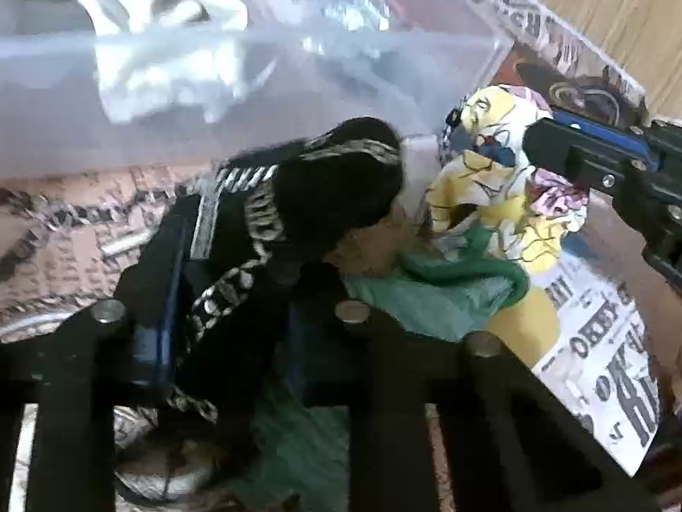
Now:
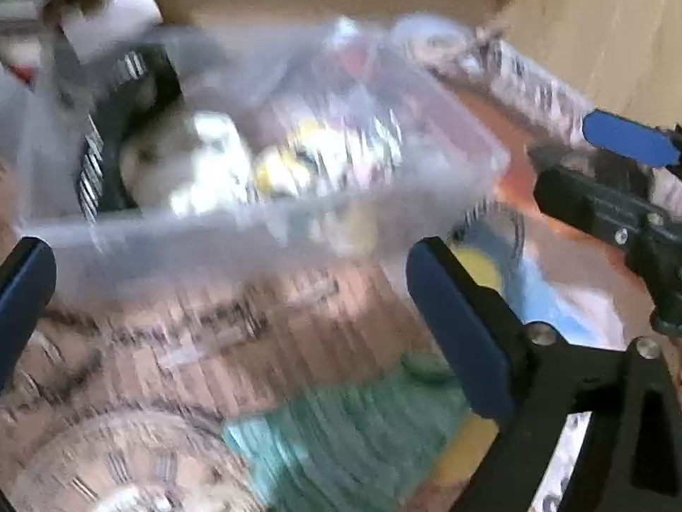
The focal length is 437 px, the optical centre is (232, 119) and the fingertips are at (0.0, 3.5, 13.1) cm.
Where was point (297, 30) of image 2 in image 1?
out of view
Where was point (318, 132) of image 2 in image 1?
[296, 13]
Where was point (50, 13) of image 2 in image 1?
out of view
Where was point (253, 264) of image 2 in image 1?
[220, 139]
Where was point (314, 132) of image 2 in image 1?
[291, 13]
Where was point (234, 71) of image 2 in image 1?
out of view
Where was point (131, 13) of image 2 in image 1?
out of view
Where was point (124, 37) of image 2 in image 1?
out of view
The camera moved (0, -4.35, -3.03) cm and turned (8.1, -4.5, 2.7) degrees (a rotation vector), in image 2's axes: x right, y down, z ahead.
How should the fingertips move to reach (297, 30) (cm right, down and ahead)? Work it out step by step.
Match in image 1: out of view, so can't triangulate
Depth by eye ≈ 31.5 cm
Right of the camera ≈ 4.9 cm
Down from the camera ≈ -6.6 cm
Offset = (right, down, depth) − fingertips = (4.9, -6.6, 31.5) − (0.0, 3.5, 13.1) = (4.9, -10.1, 18.4) cm
If I closed now, would that point be between the fingertips? no
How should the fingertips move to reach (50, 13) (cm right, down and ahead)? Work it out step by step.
Match in image 1: out of view, so can't triangulate
Depth by eye ≈ 27.0 cm
Right of the camera ≈ -12.2 cm
Down from the camera ≈ -7.1 cm
Offset = (right, down, depth) − fingertips = (-12.2, -7.1, 27.0) − (0.0, 3.5, 13.1) = (-12.2, -10.6, 13.9) cm
If I closed now, would that point be between the fingertips? no
